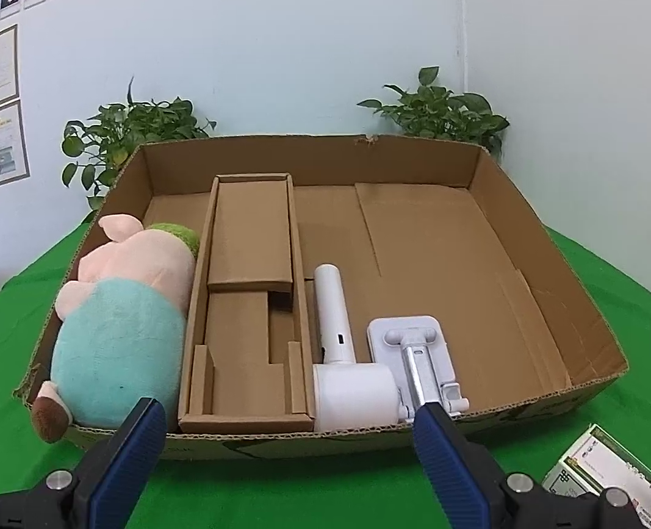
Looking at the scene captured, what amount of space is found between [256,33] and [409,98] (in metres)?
0.55

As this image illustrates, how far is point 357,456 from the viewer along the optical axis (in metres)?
0.23

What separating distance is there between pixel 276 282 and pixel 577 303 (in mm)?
263

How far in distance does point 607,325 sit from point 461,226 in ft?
0.70

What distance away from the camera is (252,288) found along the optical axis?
0.29m

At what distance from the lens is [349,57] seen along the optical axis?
1.16m

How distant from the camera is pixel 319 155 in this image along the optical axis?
438mm

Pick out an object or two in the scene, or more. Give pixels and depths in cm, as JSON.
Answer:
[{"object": "white folding stand", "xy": [413, 354], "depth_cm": 27.0}, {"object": "cardboard insert", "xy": [248, 306], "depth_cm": 27.6}, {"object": "shallow cardboard box", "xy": [554, 317], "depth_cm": 30.8}, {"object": "white handheld fan", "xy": [341, 360], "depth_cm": 24.6}]

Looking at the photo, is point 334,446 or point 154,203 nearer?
point 334,446

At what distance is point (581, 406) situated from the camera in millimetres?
258

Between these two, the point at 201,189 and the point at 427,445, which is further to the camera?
the point at 201,189

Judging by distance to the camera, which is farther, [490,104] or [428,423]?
[490,104]

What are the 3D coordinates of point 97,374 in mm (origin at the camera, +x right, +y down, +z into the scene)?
(-120, 57, 166)

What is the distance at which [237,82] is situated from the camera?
1167mm

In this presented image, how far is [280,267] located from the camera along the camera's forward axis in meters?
0.30

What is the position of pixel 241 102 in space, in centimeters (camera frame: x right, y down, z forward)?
(-27.8, -56.6, 120.1)

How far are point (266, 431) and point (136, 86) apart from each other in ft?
4.48

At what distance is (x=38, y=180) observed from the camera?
47.95 inches
